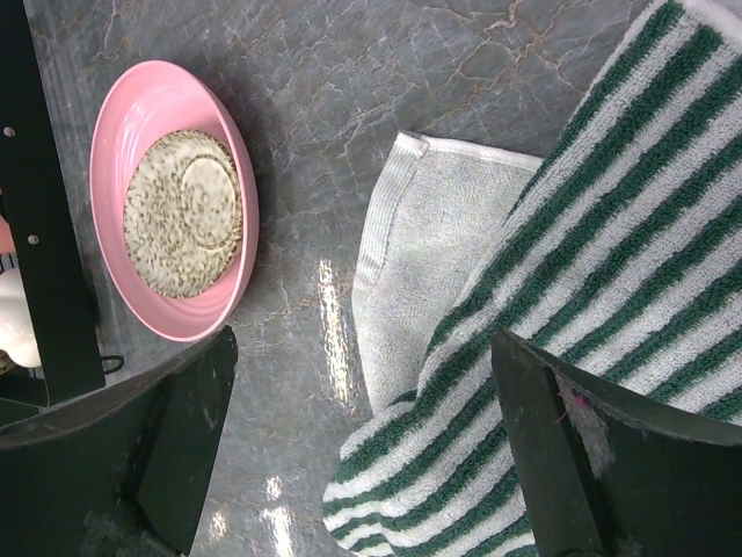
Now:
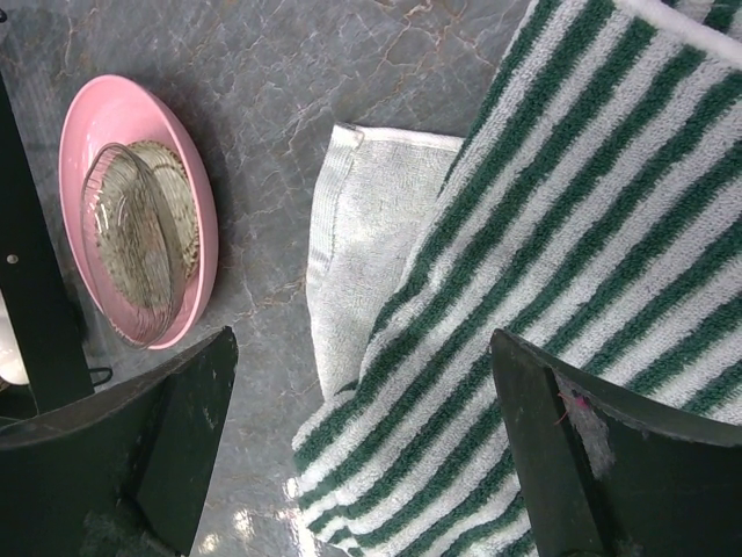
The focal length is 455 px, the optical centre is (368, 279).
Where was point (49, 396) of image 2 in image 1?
[59, 382]
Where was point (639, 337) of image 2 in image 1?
[712, 369]
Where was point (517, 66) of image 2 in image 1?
[612, 92]
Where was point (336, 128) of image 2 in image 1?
[401, 135]
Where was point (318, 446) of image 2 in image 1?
[371, 456]
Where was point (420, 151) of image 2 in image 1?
[489, 166]
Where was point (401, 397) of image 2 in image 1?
[460, 412]
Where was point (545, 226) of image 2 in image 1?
[621, 253]
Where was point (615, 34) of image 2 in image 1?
[718, 68]
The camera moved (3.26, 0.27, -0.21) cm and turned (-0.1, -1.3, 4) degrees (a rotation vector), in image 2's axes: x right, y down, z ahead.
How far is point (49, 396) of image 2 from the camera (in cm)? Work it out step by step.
In image 1: (59, 382)
Lens distortion: small
With the camera's turn undone = (59, 382) rotated by (0.1, 1.3, -4) degrees = (82, 400)
Parallax in x = 82 - 49 = 33 px
Pixels from centre = 82 - 368 = -286 px
Depth = (focal length * move right - pixels from centre * move ahead) / parallax = (455 * 3.26 - (-286) * (-0.21)) / 33 = (1483.3 - 60.06) / 33 = 1423.24 / 33 = 43.1 cm
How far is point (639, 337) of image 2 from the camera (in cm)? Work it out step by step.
In image 1: (712, 369)
Lens distortion: small
With the camera's turn undone = (712, 369) rotated by (0.1, 1.3, -4) degrees = (734, 345)
Parallax in x = 734 - 639 = 95 px
Pixels from centre = 734 - 368 = 366 px
Depth = (focal length * move right - pixels from centre * move ahead) / parallax = (455 * 3.26 - 366 * (-0.21)) / 95 = (1483.3 - (-76.86)) / 95 = 1560.16 / 95 = 16.4 cm
